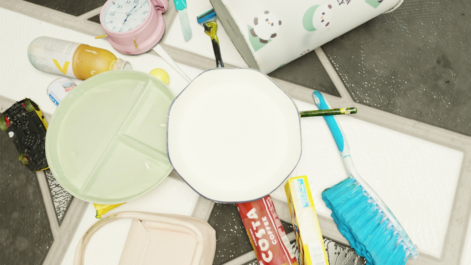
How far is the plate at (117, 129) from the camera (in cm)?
55.6
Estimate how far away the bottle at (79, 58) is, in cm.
63.6
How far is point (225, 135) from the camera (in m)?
0.493
